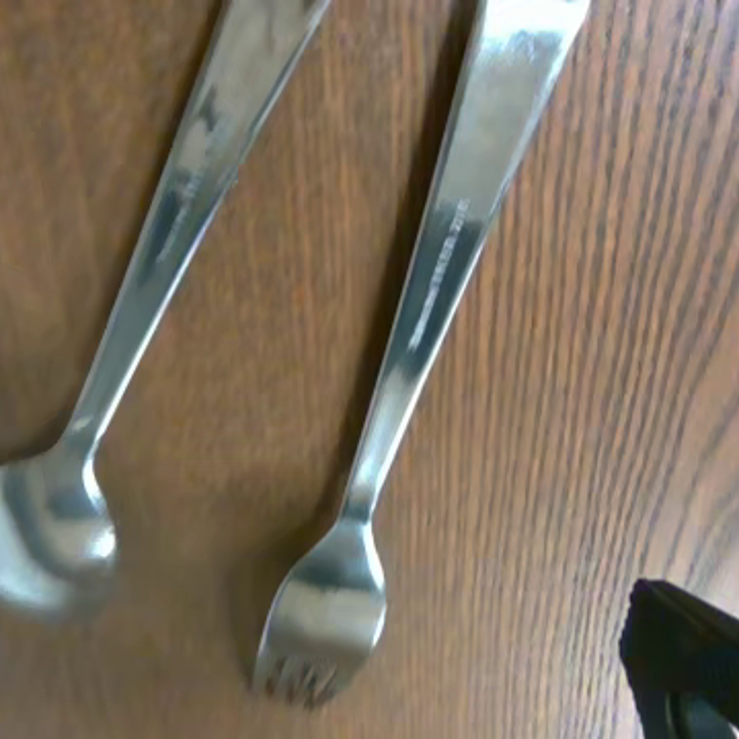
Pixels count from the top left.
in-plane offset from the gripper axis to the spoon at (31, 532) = 6.5cm to the left / 3.3cm down
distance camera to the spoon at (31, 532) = 16.2cm
